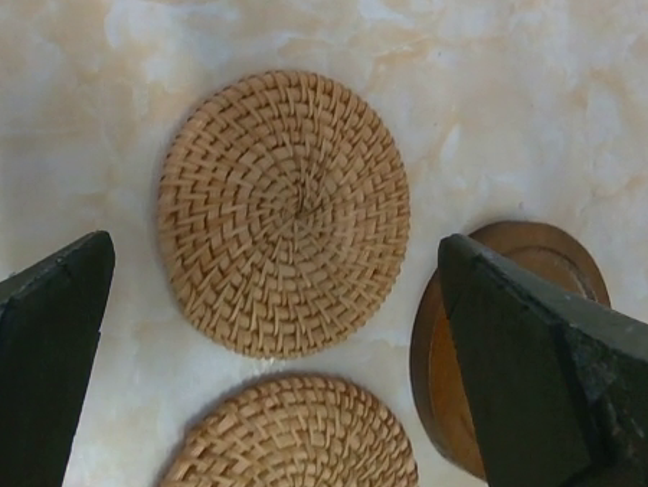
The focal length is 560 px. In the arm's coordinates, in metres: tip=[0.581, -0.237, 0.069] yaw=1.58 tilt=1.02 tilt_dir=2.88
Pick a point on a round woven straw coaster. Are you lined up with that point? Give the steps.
Round woven straw coaster: pixel (285, 186)
Going straight down, the gripper lands at: (227, 245)
Offset right in the picture ≈ 0.021 m
Offset up in the picture ≈ 0.020 m
Picture right, in the arm's axes = (cos(yaw), sin(yaw)) = (cos(1.58), sin(1.58)) = (-0.009, 1.000)
Picture up, in the arm's axes = (-sin(yaw), cos(yaw)) = (-1.000, -0.009)
Move = offset right · picture right + offset up · picture up = 0.021 · (-0.009, 1.000) + 0.020 · (-1.000, -0.009) = (-0.020, 0.021) m
Target = tip + move = (0.581, -0.237) + (-0.020, 0.021) = (0.561, -0.216) m
Length of the move = √((-0.020)² + 0.021²) = 0.029 m
Lined up (within 0.02 m)? 0.029 ≥ 0.02, so no
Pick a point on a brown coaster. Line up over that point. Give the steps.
Brown coaster: pixel (542, 248)
Going straight down, the gripper lands at: (227, 245)
Offset right in the picture ≈ 0.140 m
Offset up in the picture ≈ -0.003 m
Picture right, in the arm's axes = (cos(yaw), sin(yaw)) = (cos(1.58), sin(1.58)) = (-0.009, 1.000)
Picture up, in the arm's axes = (-sin(yaw), cos(yaw)) = (-1.000, -0.009)
Move = offset right · picture right + offset up · picture up = 0.140 · (-0.009, 1.000) + (-0.003) · (-1.000, -0.009) = (0.002, 0.140) m
Target = tip + move = (0.581, -0.237) + (0.002, 0.140) = (0.583, -0.097) m
Length of the move = √(0.002² + 0.140²) = 0.140 m
Lined up before the move (within 0.02 m)? 0.140 ≥ 0.02, so no
